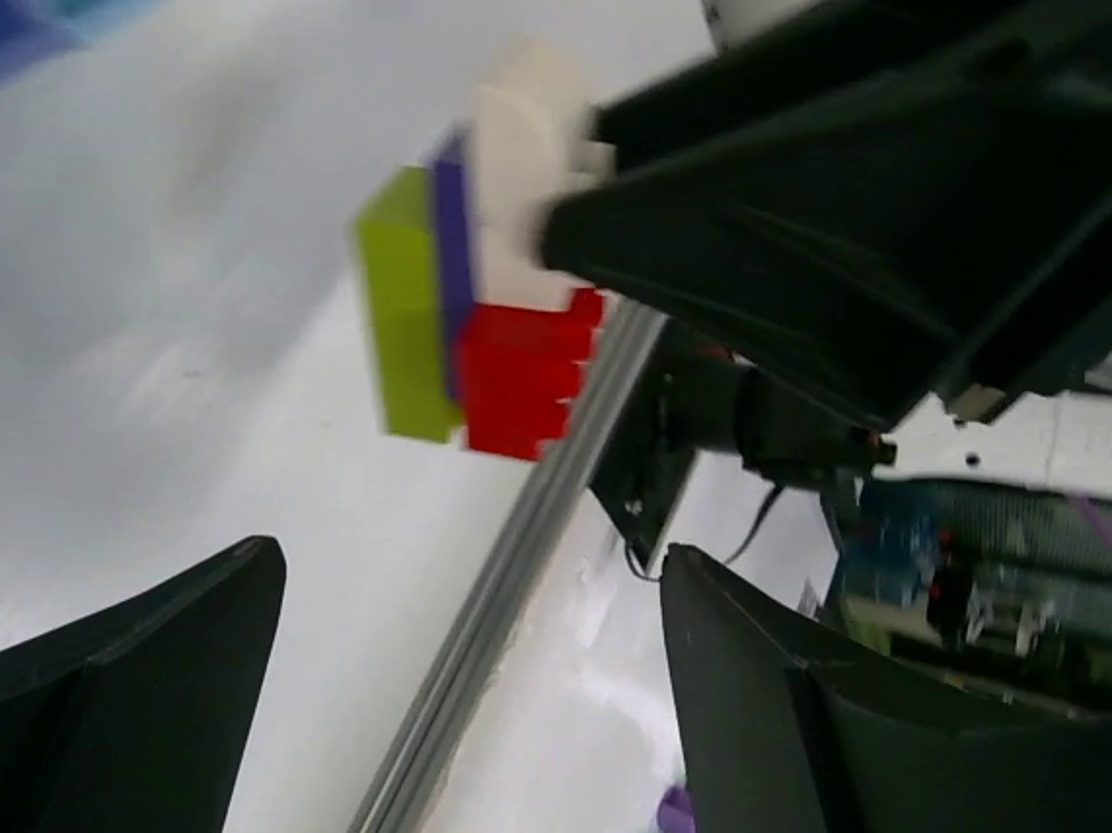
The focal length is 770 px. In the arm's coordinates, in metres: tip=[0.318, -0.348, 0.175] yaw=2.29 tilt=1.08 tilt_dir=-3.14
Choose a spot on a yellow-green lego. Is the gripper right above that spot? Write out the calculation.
Yellow-green lego: pixel (396, 234)
Going straight down, the gripper lands at: (102, 474)
Error right in the picture ~ 0.011 m
Error up in the picture ~ 0.066 m
Picture right, in the arm's axes = (cos(yaw), sin(yaw)) = (cos(2.29), sin(2.29)) = (-0.659, 0.752)
Picture up, in the arm's axes = (-sin(yaw), cos(yaw)) = (-0.752, -0.659)
Move = error right * picture right + error up * picture up = 0.011 * (-0.659, 0.752) + 0.066 * (-0.752, -0.659) = (-0.057, -0.035) m
New position = tip + move = (0.318, -0.348) + (-0.057, -0.035) = (0.261, -0.383) m
Length of the move = sqrt((-0.057)**2 + (-0.035)**2) = 0.067 m
Lined up (within 0.02 m)? 0.067 >= 0.02, so no
